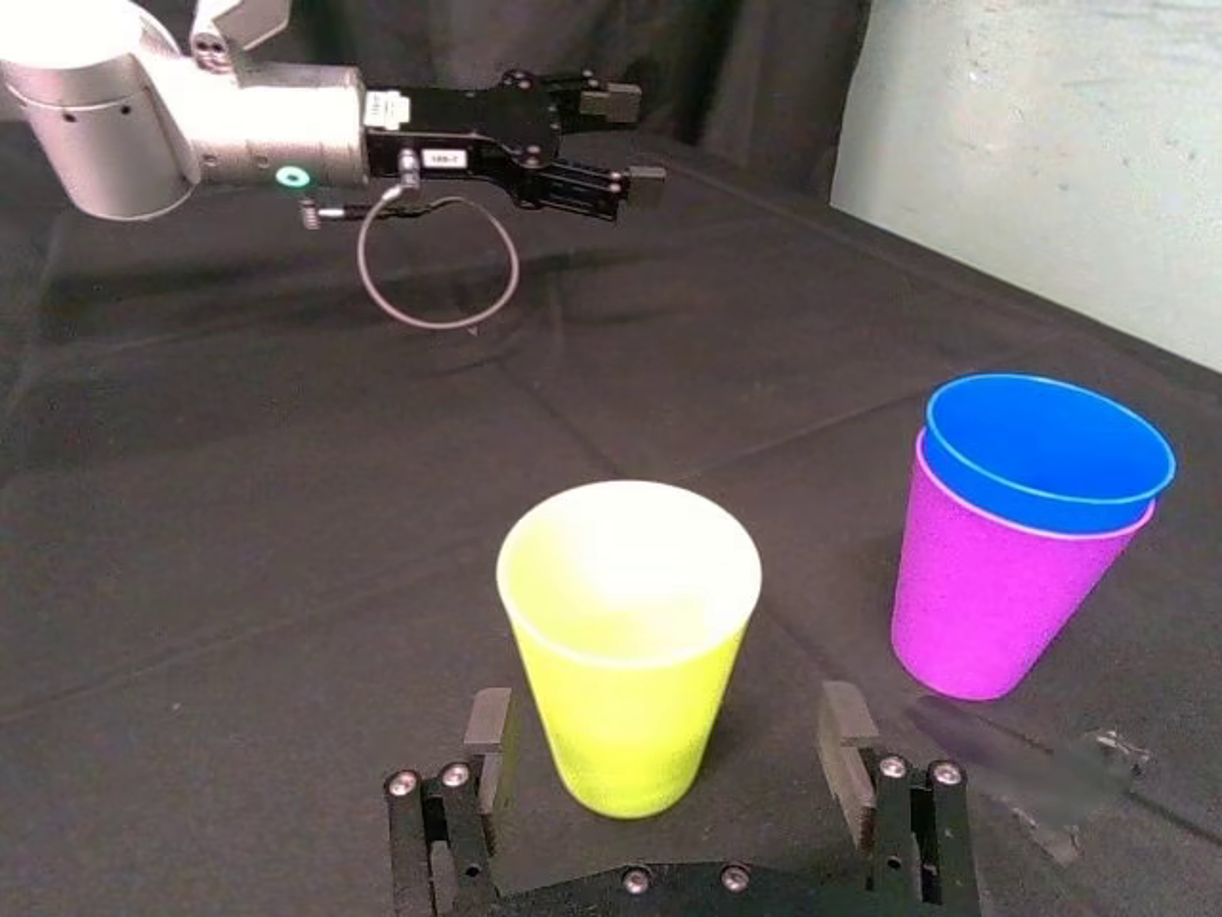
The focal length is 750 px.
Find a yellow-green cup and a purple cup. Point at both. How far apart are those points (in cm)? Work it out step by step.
Yellow-green cup: at (625, 577), depth ≈ 21.5 cm
Purple cup: at (990, 587), depth ≈ 21.1 cm
Offset in the image plane ≈ 10.3 cm
Depth offset = 21.5 − 21.1 = 0.4 cm
Straight-line distance = √(offset in the image plane² + depth offset²) = √(10.3² + 0.4²) = 10.3 cm
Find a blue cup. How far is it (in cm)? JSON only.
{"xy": [1041, 453], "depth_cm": 24.1}
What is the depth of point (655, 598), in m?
0.217
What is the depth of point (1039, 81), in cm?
72.4
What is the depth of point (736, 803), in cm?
22.0
